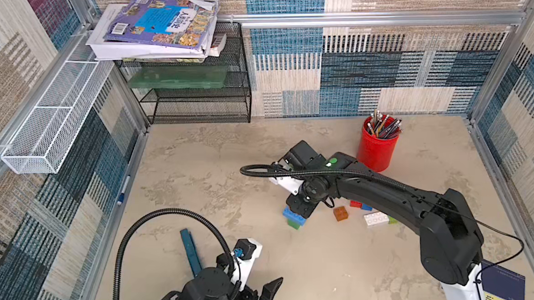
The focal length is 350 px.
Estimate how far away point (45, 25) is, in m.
0.801
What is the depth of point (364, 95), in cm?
121.7
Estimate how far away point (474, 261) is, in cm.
56.4
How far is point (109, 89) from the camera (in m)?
1.074
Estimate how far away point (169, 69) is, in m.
1.073
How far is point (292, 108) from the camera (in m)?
1.245
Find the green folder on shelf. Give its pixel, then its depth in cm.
(137, 76), 100.9 cm
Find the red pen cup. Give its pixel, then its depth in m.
(379, 135), 1.046 m
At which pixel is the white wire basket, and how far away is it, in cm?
(43, 141), 72.0 cm
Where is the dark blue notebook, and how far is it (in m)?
(504, 292), 0.847 m
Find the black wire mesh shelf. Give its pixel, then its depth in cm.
(212, 87), 96.1 cm
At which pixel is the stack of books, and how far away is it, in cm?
(147, 28), 80.8 cm
